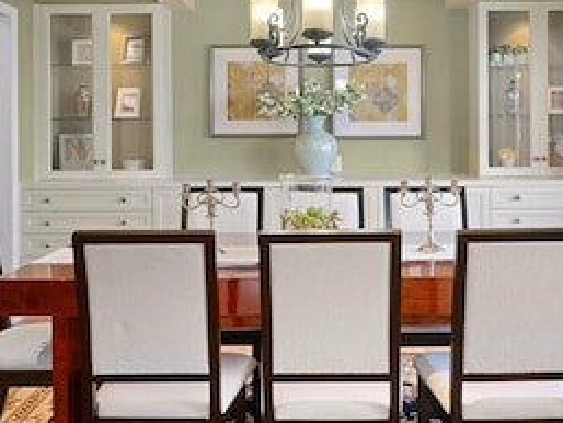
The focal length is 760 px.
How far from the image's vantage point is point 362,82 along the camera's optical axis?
534cm

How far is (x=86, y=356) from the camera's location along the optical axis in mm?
2258

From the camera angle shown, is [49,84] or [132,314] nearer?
[132,314]

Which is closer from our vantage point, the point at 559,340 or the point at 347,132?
the point at 559,340

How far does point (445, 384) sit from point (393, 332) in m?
0.34

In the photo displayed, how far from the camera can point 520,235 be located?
2.07 meters

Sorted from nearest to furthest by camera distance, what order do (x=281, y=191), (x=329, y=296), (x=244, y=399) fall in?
(x=329, y=296)
(x=244, y=399)
(x=281, y=191)

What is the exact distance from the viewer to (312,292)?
216 centimetres

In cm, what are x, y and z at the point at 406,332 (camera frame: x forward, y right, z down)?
(333, 54, 51)

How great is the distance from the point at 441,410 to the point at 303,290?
0.61m

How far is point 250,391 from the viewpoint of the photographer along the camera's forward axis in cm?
343

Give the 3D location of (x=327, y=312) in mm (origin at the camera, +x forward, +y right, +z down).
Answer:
(2180, 134, 278)

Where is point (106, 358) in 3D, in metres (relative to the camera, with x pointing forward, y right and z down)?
(2.27, -0.50, 0.41)

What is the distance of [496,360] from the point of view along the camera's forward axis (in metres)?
2.19

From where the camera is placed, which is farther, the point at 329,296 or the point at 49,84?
the point at 49,84

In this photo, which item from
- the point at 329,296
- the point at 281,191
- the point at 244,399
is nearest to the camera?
the point at 329,296

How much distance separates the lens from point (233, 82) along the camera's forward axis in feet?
17.8

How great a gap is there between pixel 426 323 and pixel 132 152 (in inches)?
128

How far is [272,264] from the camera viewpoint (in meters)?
2.14

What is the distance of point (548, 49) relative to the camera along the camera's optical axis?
16.5 ft

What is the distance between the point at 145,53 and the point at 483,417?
12.8 ft

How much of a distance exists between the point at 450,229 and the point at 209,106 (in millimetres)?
2339

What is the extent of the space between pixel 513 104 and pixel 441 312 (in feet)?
9.85
